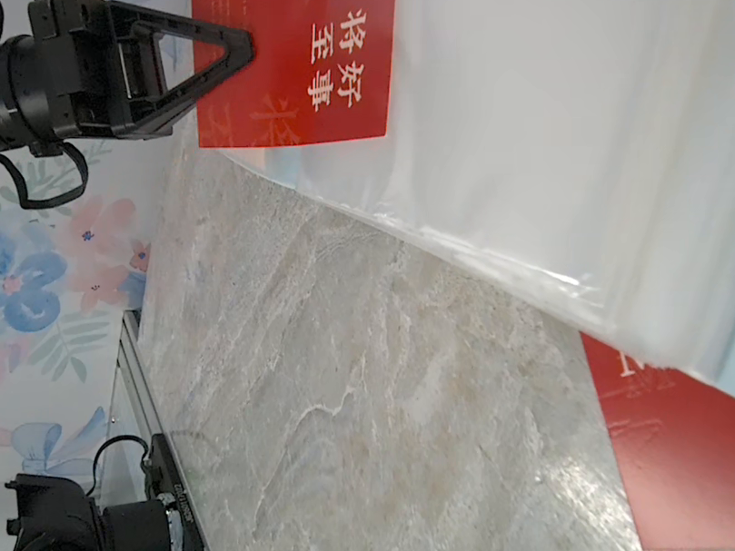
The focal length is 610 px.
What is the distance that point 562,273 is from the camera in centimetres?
20.5

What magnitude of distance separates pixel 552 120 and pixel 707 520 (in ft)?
0.404

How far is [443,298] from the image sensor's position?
270mm

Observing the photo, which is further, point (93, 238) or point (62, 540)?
point (93, 238)

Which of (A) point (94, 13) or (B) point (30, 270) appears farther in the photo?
(B) point (30, 270)

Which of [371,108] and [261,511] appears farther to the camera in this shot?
[261,511]

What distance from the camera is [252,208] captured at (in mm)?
446

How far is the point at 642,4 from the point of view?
0.636 feet

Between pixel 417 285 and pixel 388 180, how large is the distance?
4.7cm

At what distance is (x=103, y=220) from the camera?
71.0 centimetres

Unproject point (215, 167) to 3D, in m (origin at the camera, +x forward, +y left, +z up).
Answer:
(0.512, 0.131, 0.085)

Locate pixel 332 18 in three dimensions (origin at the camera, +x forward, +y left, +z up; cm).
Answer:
(31.1, 2.0, 12.1)

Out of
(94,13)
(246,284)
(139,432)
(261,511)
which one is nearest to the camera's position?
(94,13)

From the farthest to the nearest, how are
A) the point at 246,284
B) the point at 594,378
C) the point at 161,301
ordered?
the point at 161,301
the point at 246,284
the point at 594,378

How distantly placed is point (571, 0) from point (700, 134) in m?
0.064

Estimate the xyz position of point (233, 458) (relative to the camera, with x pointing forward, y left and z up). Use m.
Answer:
(0.462, 0.105, -0.132)

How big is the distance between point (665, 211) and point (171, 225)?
52.3cm

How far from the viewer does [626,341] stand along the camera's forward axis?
19.0 centimetres

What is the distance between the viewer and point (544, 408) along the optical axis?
224 millimetres

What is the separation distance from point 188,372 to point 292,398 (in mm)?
208

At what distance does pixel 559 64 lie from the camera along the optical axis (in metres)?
0.212

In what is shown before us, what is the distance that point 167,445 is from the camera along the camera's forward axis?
60.6 cm

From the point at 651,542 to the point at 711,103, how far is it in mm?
122
